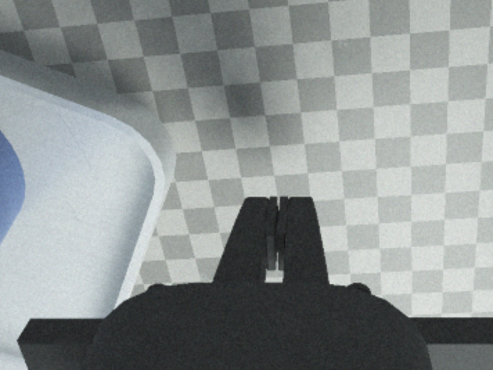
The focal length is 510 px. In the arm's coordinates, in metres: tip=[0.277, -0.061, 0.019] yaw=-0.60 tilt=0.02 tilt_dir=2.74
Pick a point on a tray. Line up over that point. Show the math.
Tray: at (63, 183)
Going straight down, the gripper lands at: (284, 174)
Offset right in the image ≈ -0.071 m
Offset up in the image ≈ -0.003 m
Image right, in the arm's axes = (cos(yaw), sin(yaw)) = (cos(-0.60), sin(-0.60)) = (0.825, -0.565)
Image up, in the arm's axes = (-sin(yaw), cos(yaw)) = (0.565, 0.825)
Move = offset right × image right + offset up × image up = -0.071 × (0.825, -0.565) + (-0.003) × (0.565, 0.825) = (-0.060, 0.038) m
Target = tip + move = (0.277, -0.061) + (-0.060, 0.038) = (0.217, -0.023) m
Distance to move = √((-0.060)² + 0.038²) = 0.071 m
Lined up before the move (within 0.02 m)? 0.071 ≥ 0.02, so no
